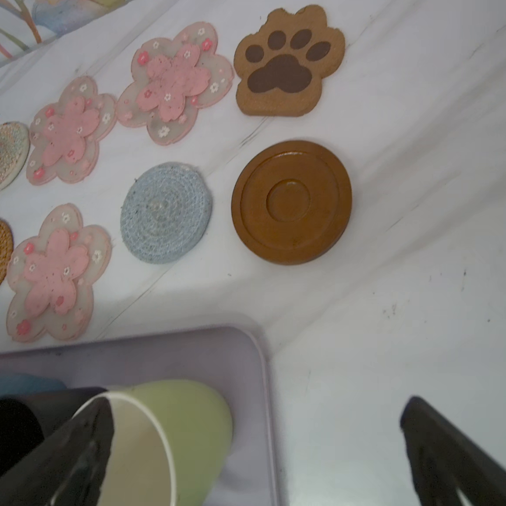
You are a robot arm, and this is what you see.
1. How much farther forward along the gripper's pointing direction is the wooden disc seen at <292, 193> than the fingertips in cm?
20cm.
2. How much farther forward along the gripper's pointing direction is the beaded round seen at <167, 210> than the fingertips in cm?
23cm.
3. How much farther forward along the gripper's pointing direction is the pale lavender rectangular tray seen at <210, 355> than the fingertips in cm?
13cm.
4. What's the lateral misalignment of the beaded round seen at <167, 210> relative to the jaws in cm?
9cm to the left.
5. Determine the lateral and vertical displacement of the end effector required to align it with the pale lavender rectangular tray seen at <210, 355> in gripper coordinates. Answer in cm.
4cm to the left; 11cm down.
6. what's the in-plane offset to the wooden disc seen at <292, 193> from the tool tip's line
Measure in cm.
4cm to the right; 1cm up.
